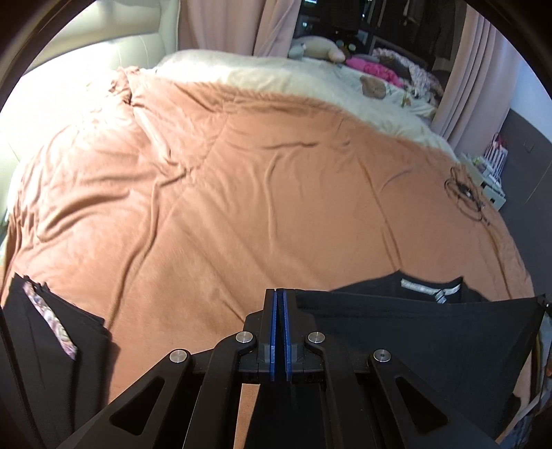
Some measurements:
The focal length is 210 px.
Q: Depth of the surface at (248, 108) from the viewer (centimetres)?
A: Approx. 59 cm.
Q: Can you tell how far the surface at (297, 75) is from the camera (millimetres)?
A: Approx. 638 mm.
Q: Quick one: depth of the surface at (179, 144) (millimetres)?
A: Approx. 461 mm.
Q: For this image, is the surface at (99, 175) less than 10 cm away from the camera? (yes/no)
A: No.
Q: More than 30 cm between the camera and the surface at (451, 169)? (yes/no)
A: Yes.
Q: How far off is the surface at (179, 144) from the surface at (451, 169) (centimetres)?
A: Approx. 100 cm.
